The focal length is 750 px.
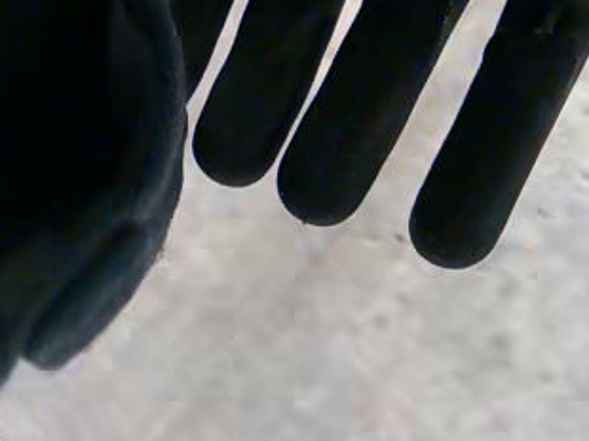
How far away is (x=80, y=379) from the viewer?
768 mm

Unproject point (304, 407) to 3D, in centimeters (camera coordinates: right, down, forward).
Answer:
(0.9, 17.6, 70.1)

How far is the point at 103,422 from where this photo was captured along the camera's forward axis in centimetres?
75.1

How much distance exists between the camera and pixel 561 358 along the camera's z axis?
65.3 cm

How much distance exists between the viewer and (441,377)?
0.676 metres

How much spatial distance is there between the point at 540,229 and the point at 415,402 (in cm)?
18.8

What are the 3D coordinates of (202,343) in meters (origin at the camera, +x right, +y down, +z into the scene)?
(-0.092, 0.122, 0.740)

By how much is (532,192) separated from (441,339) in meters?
0.153

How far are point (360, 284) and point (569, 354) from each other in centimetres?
18.9

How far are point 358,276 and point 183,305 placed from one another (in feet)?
0.589

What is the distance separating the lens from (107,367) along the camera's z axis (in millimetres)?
761

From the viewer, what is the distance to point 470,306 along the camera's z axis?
68.1 centimetres

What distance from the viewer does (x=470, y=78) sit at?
28.30 inches

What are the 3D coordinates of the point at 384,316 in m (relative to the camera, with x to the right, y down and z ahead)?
(0.082, 0.089, 0.698)

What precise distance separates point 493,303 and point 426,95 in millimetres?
204

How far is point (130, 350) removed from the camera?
0.758m

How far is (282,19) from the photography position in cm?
13.8

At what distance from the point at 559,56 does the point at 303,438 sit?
615 millimetres
